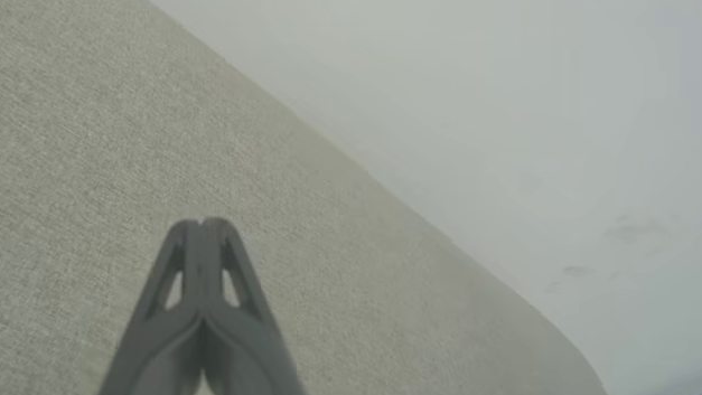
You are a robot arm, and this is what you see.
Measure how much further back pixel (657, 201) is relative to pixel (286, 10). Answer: ~25.0 cm
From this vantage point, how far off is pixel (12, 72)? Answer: ~23.0 cm
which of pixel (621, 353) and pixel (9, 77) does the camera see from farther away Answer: pixel (621, 353)
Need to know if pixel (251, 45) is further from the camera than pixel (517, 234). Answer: nope
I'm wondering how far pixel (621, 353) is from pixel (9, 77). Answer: ~113.1 cm
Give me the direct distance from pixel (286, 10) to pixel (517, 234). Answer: ~49.1 cm
